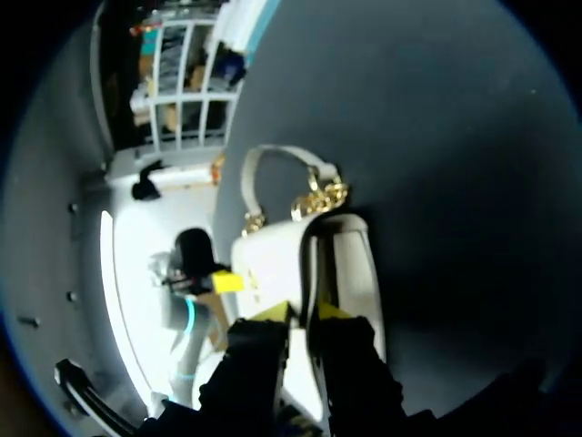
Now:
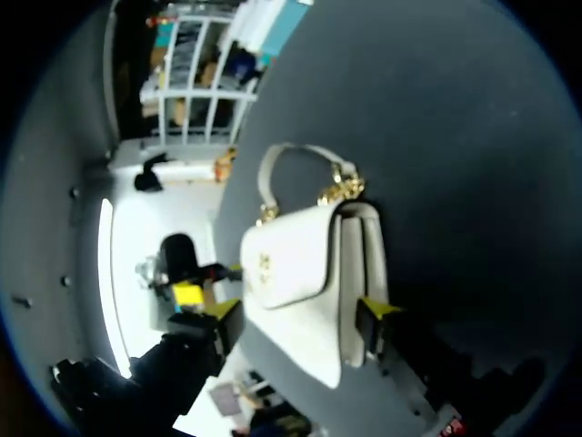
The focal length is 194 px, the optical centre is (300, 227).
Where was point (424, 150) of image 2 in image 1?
[420, 143]
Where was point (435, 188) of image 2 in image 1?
[437, 192]
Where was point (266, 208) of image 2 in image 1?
[251, 216]
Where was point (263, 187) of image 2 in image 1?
[246, 193]
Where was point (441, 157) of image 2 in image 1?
[444, 151]
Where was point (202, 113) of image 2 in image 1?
[194, 117]
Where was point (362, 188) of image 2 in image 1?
[346, 193]
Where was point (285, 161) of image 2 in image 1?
[267, 164]
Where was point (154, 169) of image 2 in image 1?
[150, 177]
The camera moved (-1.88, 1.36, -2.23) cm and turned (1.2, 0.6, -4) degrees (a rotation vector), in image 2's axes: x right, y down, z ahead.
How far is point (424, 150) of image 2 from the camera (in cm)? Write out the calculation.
Match in image 1: (420, 143)
Lens distortion: too large to triangulate
Depth by eye ≈ 9.6 cm
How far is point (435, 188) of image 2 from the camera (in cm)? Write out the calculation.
Match in image 1: (437, 192)
Lens distortion: too large to triangulate
Depth by eye ≈ 9.4 cm
